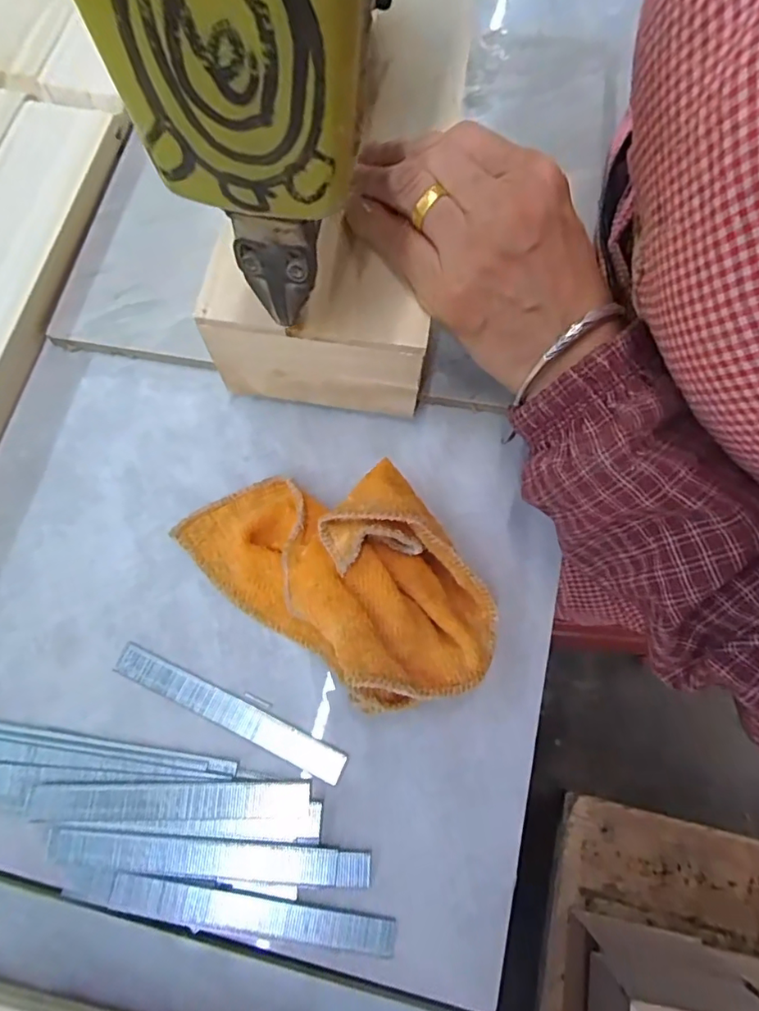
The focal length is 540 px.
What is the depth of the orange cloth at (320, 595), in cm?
25.0
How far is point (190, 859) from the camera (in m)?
0.221
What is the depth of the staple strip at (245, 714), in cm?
24.7
